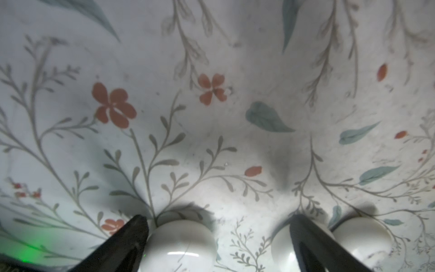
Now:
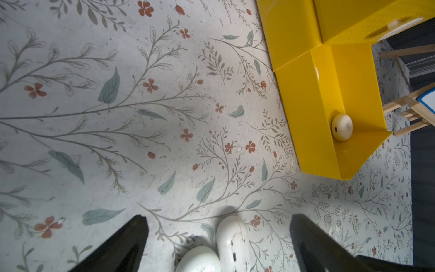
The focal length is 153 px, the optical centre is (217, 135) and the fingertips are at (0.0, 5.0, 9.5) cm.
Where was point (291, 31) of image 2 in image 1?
out of view
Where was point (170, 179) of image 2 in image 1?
[364, 129]
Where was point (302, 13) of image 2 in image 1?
out of view
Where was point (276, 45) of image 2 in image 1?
out of view
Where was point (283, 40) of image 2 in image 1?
out of view
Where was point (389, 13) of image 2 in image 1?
out of view
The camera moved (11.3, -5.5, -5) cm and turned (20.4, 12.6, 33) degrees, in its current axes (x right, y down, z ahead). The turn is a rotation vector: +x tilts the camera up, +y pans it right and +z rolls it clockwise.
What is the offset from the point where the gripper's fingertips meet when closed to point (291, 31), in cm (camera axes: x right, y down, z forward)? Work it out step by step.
Match in image 1: out of view, so can't triangulate
Depth by eye ≈ 19.2 cm
Right of the camera ≈ 9.3 cm
Down from the camera ≈ -12.3 cm
From the fingertips = (right, down, depth) - fingertips = (9.3, -12.3, 19.2) - (0.0, 5.0, 9.5) = (9.3, -17.3, 9.7) cm
Would closing now pinch that exact spot? no
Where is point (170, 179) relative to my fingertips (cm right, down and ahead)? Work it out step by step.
Match in image 1: (364, 129)
Lens distortion: small
With the camera's turn undone = (364, 129) rotated by (-20.4, -12.6, -33) degrees = (300, 121)
Disparity in x = 300 - 170 = 130 px
Pixels from centre = 300 - 217 = 83 px
Depth = (focal length × move right - pixels from centre × move ahead) / disparity = (153 × 11.3 - 83 × (-5)) / 130 = (1728.9 - (-415)) / 130 = 2143.9 / 130 = 16.5 cm
Right of the camera ≈ -5.0 cm
Down from the camera ≈ 4.4 cm
From the fingertips = (right, down, depth) - fingertips = (-5.0, 4.4, 16.5) - (0.0, 5.0, 9.5) = (-5.0, -0.6, 7.0) cm
Would closing now pinch that exact spot? no
